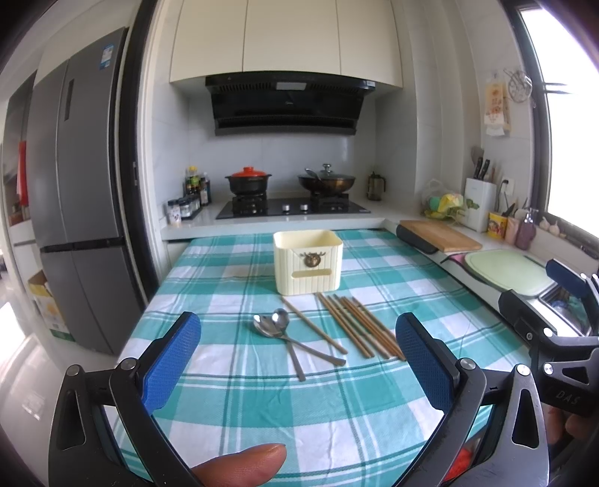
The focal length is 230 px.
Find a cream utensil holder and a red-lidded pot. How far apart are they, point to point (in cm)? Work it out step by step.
Cream utensil holder: pixel (309, 257), depth ~ 52.8 cm
Red-lidded pot: pixel (248, 181), depth ~ 110.8 cm
Offset in the image plane ~ 44.5 cm
Depth offset = 110.8 - 52.8 = 58.0 cm
Straight-line distance = sqrt(offset in the image plane**2 + depth offset**2) = sqrt(44.5**2 + 58.0**2) = 73.1 cm
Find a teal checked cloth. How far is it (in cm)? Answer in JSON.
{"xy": [352, 425], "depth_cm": 24.3}
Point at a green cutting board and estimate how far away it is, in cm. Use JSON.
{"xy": [489, 264], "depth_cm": 52.0}
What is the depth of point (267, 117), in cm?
119.2
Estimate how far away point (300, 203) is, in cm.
128.8
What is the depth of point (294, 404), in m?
0.283
